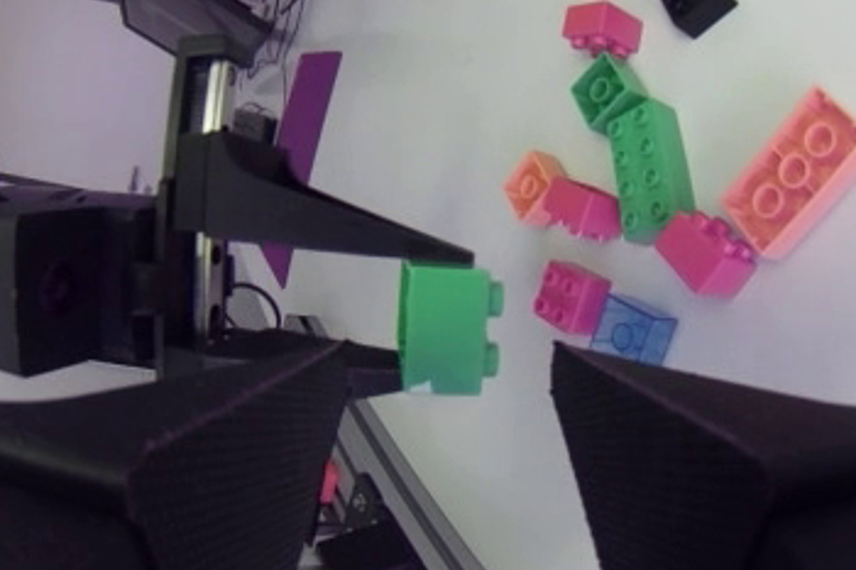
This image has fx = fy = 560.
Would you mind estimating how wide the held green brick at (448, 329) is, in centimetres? Around 2.5 cm across.
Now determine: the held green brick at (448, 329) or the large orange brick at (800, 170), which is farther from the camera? The large orange brick lies farther out.
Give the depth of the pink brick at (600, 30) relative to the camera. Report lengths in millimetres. Around 271 mm.
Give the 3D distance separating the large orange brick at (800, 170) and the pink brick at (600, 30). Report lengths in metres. roughly 0.130 m
